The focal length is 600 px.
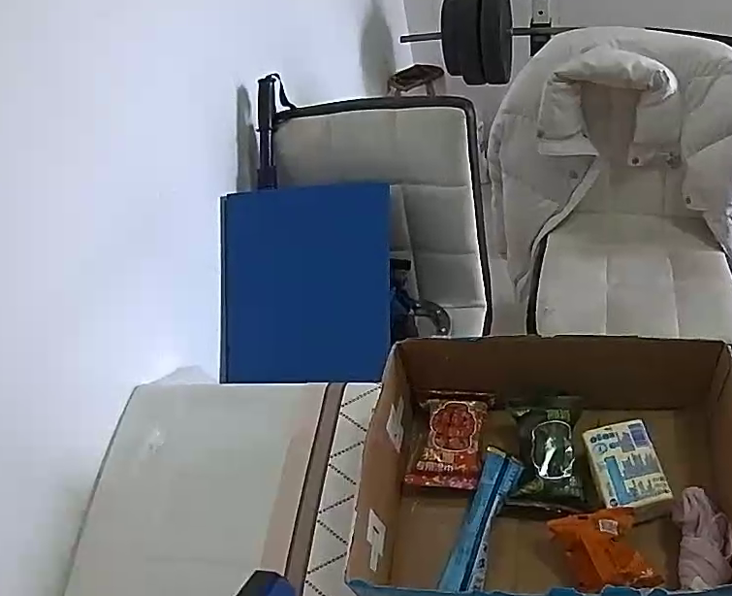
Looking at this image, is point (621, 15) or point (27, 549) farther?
point (621, 15)

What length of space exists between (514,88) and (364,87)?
599 millimetres

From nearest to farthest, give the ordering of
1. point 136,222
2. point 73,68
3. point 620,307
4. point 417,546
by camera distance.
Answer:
point 417,546 → point 73,68 → point 136,222 → point 620,307

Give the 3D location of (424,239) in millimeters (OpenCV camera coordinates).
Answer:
(104, -107, 1087)

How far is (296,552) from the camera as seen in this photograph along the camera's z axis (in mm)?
561

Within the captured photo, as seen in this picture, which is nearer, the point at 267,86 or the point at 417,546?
the point at 417,546

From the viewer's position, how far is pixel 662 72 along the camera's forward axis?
98.2 centimetres

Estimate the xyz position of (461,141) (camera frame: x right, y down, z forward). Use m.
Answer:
(0.147, -0.261, 0.957)

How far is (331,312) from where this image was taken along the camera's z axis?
100.8 cm

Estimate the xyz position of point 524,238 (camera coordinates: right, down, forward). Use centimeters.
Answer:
(34.6, -13.8, 129.6)

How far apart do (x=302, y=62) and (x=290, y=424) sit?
2.958ft

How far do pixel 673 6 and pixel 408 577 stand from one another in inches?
75.09

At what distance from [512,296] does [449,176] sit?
0.644 meters

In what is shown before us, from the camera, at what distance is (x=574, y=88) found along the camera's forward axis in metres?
1.062

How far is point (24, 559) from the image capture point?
0.569 m

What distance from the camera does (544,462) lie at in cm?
51.4

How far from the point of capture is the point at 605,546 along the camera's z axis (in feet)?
1.392

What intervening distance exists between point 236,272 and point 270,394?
14.13 inches

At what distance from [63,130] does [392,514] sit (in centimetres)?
60.0

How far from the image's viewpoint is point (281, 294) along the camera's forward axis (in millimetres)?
1013

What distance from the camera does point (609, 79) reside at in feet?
3.340

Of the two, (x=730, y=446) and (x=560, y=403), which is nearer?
(x=730, y=446)

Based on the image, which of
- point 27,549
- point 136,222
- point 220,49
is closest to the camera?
point 27,549
